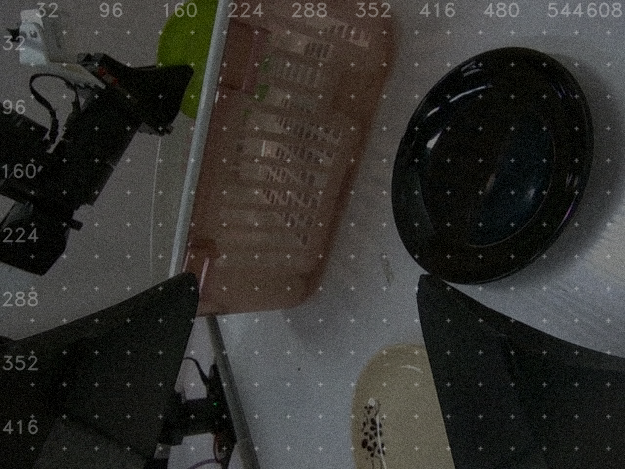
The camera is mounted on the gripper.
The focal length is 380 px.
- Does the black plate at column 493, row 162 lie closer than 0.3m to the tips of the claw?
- yes
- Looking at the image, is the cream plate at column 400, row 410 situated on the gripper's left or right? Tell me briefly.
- The cream plate at column 400, row 410? right.
